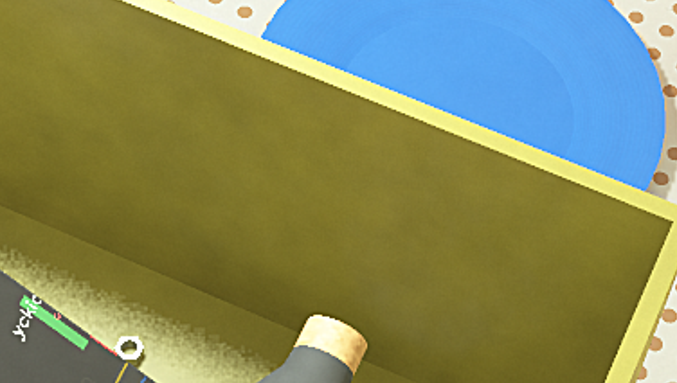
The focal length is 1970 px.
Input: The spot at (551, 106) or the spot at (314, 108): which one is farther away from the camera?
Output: spot at (551, 106)
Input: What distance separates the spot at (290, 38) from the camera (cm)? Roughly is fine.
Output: 111
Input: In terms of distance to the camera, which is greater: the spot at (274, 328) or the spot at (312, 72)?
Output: spot at (274, 328)
